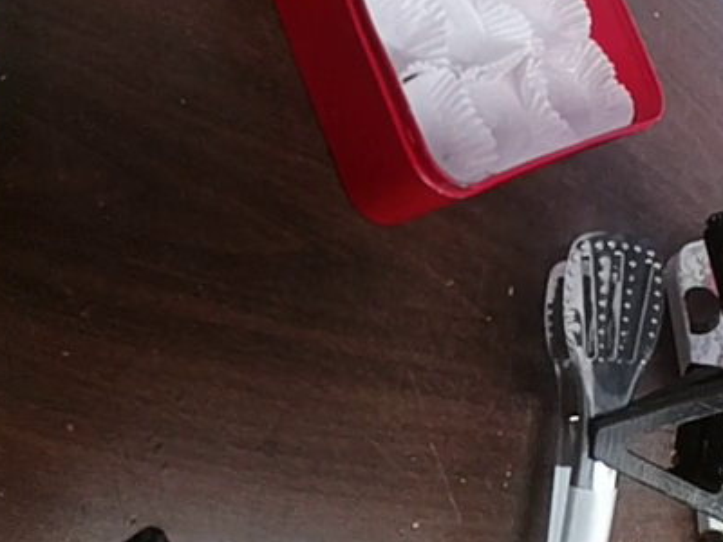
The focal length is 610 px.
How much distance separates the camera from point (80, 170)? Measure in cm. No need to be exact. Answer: 21 cm.
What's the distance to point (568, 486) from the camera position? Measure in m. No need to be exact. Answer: 0.25 m.
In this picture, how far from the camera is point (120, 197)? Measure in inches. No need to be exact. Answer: 9 in.
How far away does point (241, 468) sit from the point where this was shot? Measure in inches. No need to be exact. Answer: 9 in.
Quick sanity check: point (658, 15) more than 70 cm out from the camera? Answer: No.
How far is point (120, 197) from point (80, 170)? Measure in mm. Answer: 19 mm.
